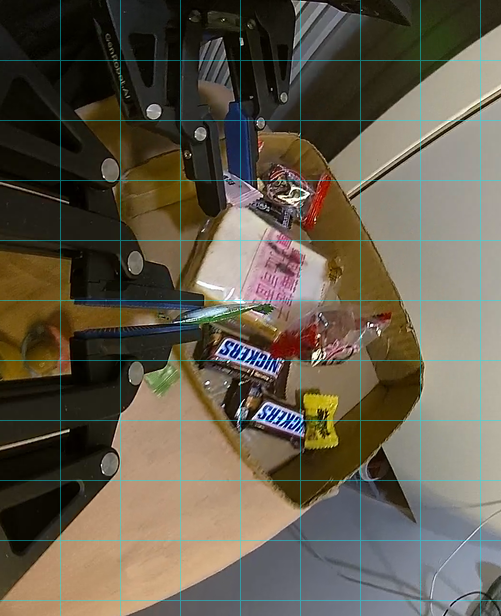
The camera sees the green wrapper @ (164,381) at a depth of 0.21 m.
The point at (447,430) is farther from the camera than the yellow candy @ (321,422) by 0.07 m.
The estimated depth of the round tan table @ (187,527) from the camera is 0.18 m.
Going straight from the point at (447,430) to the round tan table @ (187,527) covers 0.31 m.
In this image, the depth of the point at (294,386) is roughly 0.24 m.
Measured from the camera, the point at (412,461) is 0.37 m away.
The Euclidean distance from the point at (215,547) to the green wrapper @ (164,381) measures 0.15 m.
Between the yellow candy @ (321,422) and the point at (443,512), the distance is 0.40 m.
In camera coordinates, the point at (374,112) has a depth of 0.29 m.
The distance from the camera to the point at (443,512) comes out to 0.34 m.
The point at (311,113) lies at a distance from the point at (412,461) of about 0.57 m.
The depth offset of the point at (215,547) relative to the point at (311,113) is -0.19 m.
